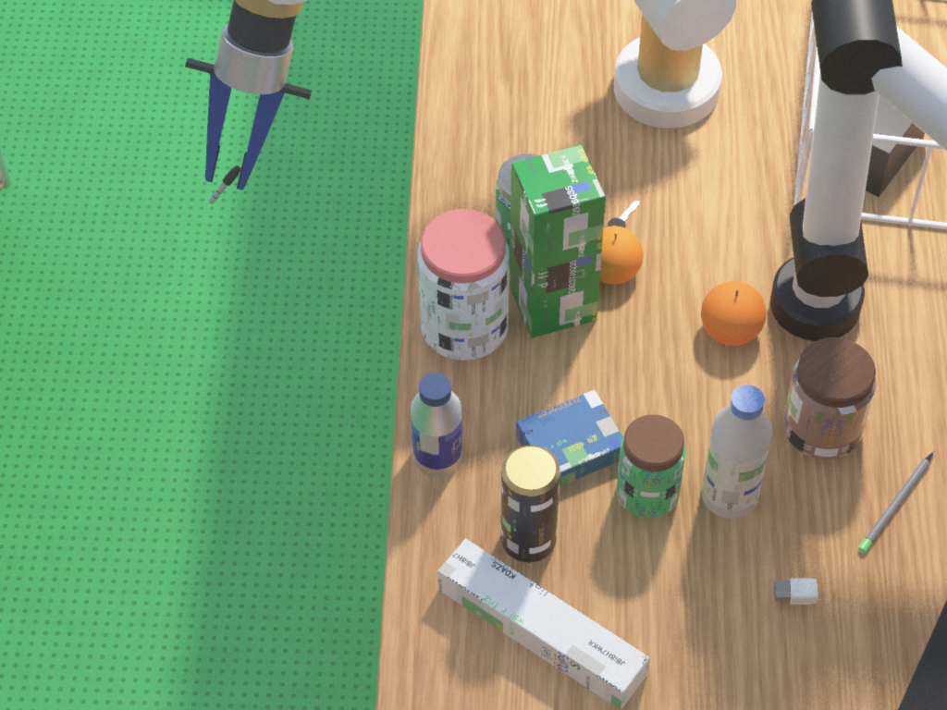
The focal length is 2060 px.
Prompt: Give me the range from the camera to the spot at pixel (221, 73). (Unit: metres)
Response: The camera is 2.00 metres from the spot at pixel (221, 73).

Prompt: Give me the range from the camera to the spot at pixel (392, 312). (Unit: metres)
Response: Maybe 3.01 metres.

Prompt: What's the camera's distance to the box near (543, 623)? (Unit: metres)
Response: It's 1.88 metres away.

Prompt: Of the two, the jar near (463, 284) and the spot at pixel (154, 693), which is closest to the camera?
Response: The jar near (463, 284) is nearer.

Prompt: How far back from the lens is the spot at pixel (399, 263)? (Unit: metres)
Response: The camera is 3.06 metres from the spot at pixel (399, 263).

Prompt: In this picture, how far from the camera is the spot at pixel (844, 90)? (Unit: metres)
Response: The camera is 1.79 metres from the spot at pixel (844, 90).

